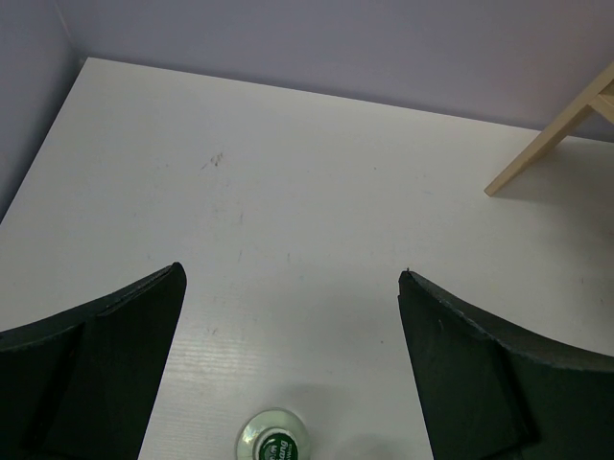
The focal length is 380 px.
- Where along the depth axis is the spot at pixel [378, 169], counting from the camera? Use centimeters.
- 59.4 cm.
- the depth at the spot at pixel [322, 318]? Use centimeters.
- Roughly 47.3 cm.
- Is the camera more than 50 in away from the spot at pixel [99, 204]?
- No
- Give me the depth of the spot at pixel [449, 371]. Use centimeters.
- Estimated at 9.7 cm.
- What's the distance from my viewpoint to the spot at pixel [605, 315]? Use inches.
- The depth is 20.9 in.
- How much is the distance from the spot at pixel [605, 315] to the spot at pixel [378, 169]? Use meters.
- Around 0.388 m, point to point.
